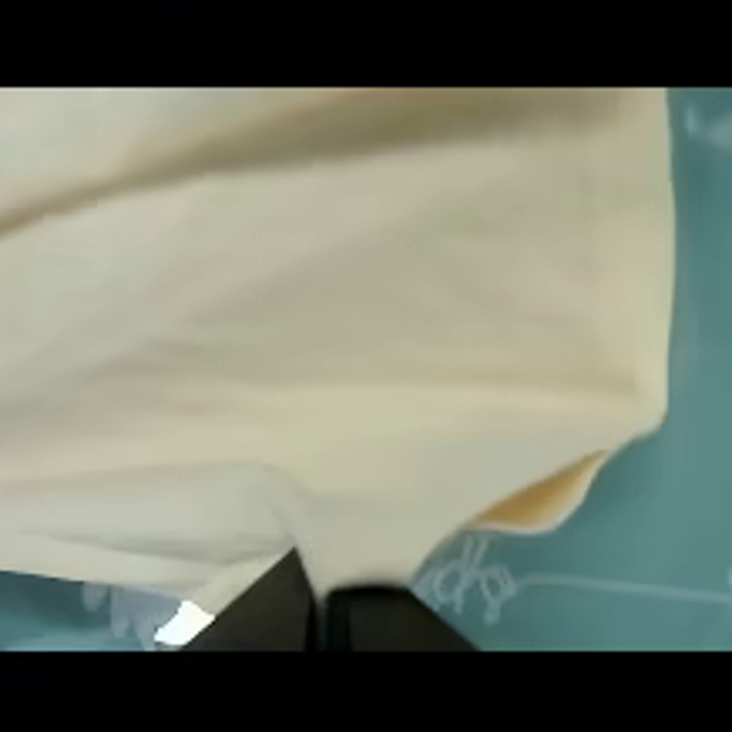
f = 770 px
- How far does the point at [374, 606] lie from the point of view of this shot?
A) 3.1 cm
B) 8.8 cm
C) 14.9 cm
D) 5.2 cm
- C
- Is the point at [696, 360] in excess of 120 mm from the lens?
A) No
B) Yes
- B
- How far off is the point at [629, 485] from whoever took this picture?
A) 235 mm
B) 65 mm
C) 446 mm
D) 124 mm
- A
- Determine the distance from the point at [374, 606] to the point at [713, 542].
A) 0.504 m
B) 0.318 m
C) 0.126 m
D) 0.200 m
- C
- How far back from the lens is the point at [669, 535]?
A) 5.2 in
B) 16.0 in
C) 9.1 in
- C
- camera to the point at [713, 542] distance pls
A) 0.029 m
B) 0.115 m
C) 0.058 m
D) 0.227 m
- D
